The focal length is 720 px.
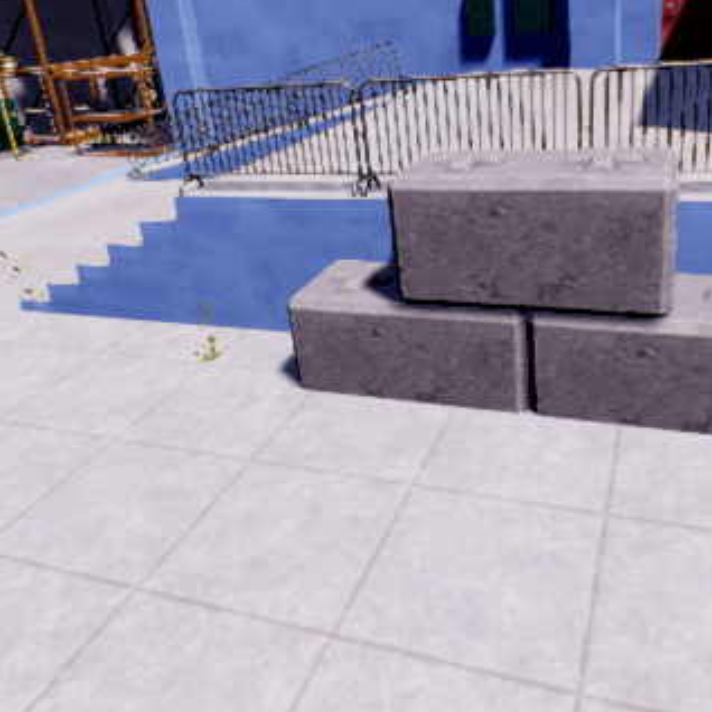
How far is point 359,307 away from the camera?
5665 millimetres

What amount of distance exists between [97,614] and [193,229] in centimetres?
396

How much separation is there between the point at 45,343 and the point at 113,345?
81 centimetres

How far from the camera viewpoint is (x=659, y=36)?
12.8m

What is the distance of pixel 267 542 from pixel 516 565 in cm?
151

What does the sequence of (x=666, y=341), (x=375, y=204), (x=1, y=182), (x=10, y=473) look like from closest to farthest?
(x=666, y=341) → (x=10, y=473) → (x=375, y=204) → (x=1, y=182)

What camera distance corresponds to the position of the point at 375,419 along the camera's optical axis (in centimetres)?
568

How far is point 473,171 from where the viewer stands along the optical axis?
16.3ft

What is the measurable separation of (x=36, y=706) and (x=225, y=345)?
385cm

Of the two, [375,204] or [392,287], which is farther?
[375,204]

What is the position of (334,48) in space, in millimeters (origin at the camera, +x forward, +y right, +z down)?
(15857, -463, -7160)

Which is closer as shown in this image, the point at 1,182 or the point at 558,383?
the point at 558,383

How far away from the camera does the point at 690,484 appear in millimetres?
4526

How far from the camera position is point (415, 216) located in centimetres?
506

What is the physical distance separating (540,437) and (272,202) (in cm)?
330

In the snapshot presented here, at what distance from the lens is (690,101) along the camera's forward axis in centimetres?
898

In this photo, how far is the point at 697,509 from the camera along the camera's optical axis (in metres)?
4.33

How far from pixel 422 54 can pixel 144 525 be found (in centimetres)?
1312

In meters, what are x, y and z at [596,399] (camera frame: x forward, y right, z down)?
(5.17, 1.77, 0.29)

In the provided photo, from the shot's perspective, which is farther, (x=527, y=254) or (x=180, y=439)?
(x=180, y=439)

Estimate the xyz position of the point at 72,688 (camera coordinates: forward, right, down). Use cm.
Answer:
(390, -137, 160)

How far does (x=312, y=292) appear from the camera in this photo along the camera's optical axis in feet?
19.6

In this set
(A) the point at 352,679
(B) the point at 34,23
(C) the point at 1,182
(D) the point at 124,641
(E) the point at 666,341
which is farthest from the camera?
(B) the point at 34,23
